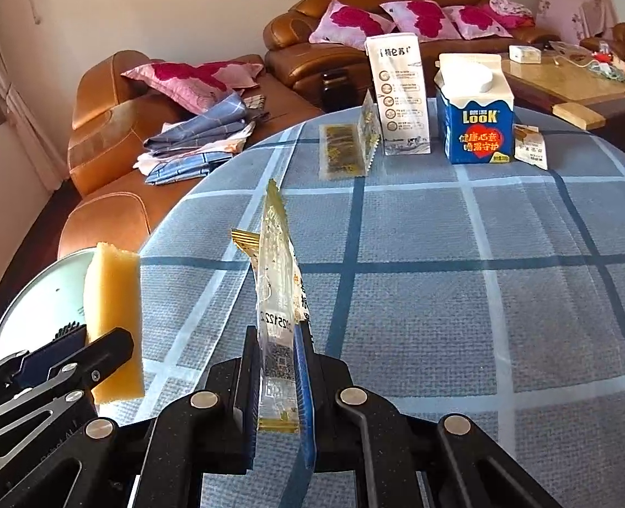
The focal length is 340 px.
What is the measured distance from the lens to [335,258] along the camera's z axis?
262 mm

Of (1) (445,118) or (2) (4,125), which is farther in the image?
(2) (4,125)

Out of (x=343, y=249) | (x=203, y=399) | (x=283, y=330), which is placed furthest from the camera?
(x=343, y=249)

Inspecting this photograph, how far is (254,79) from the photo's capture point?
1.787m

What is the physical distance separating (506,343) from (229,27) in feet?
8.776

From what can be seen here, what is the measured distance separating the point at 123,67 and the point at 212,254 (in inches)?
60.71

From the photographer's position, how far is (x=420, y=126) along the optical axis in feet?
1.088

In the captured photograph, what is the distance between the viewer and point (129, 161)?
108.6cm

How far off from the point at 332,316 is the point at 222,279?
9.6 cm

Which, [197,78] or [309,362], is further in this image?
[197,78]

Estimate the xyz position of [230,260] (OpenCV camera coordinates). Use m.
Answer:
(-0.068, 0.006, 0.280)

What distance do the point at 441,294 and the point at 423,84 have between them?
21.3cm

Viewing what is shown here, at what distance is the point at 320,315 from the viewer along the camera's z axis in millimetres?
225

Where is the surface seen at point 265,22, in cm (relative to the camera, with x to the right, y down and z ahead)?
(-30.8, -174.8, 213.3)

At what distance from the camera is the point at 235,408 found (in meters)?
0.077

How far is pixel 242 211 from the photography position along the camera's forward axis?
0.328 meters

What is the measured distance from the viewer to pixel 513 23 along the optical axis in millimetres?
1842

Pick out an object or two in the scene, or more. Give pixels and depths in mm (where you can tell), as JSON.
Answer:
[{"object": "white carton", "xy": [401, 94], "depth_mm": 312}, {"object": "sponge", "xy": [114, 312], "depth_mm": 161}, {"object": "small sachet", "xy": [532, 146], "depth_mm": 294}, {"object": "clear plastic wrapper", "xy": [277, 262]}]
